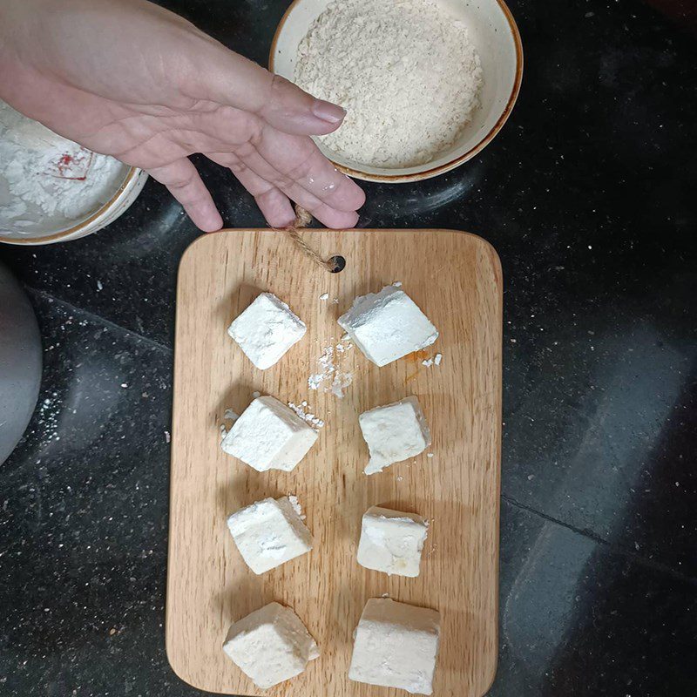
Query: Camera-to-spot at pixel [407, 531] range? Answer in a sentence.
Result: The camera's distance to the spot at pixel [407, 531] comes out to 48.7 cm.
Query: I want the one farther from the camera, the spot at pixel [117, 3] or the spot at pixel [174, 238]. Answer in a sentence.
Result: Ranking the spot at pixel [117, 3] and the spot at pixel [174, 238] by depth, the farther comes out as the spot at pixel [174, 238].
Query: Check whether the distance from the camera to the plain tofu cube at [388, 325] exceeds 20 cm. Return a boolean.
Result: true
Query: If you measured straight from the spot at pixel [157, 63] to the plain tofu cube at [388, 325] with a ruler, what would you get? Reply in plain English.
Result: Straight-line distance, the spot at pixel [157, 63] to the plain tofu cube at [388, 325]: 16.2 cm.
